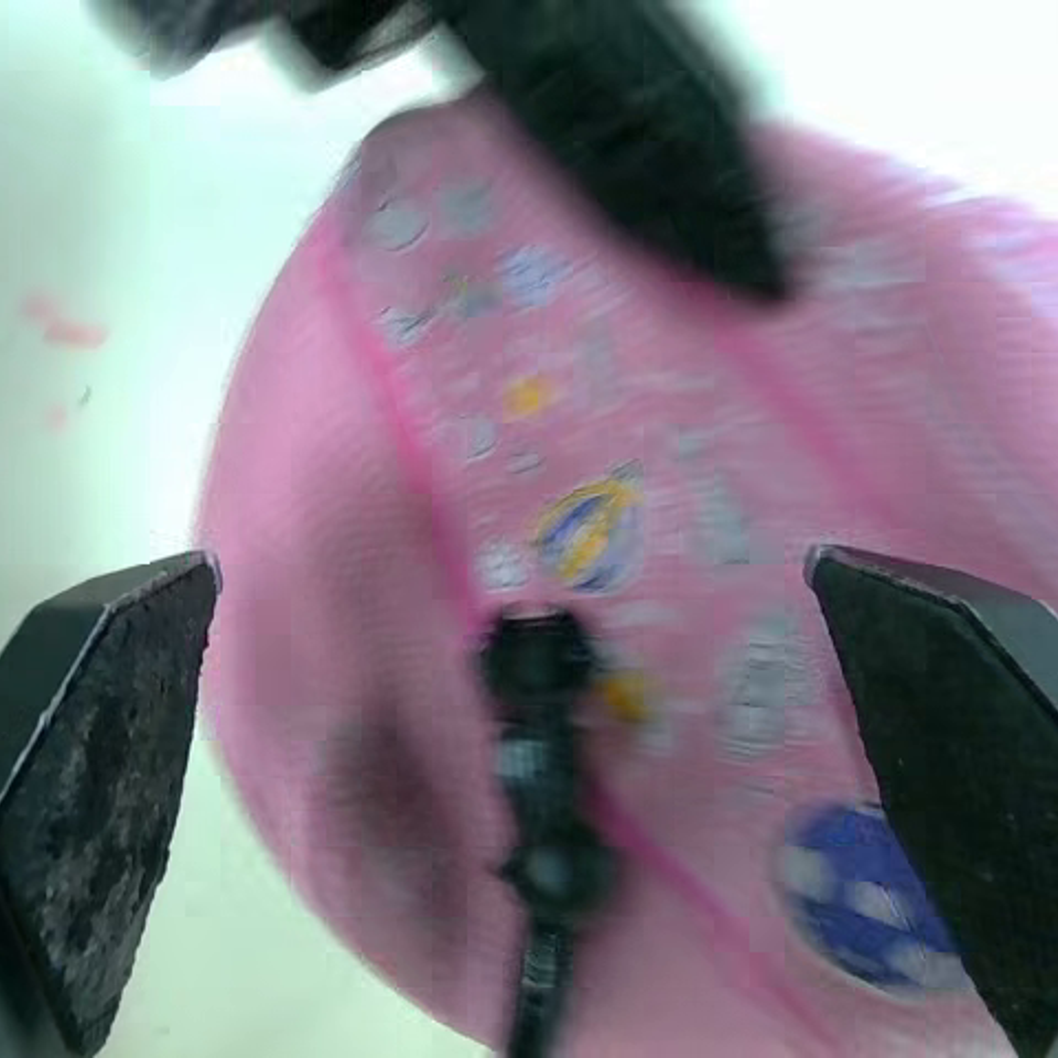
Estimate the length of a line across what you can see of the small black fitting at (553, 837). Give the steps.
Real span ≈ 4.8 cm
Edges: (538, 613), (564, 989)
Span in pixels = sqrt((564 - 538)^2 + (989 - 613)^2) = 377 px
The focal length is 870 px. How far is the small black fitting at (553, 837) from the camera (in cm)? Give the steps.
Depth = focal length * real span / span in pixels = 870 * 4.8 / 377 = 11.1 cm
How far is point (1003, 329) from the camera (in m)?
0.10
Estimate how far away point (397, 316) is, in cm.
13.3
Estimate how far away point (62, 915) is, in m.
0.06
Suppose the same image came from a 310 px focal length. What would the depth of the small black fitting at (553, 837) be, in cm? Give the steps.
Depth = focal length * real span / span in pixels = 310 * 4.8 / 377 = 3.9 cm
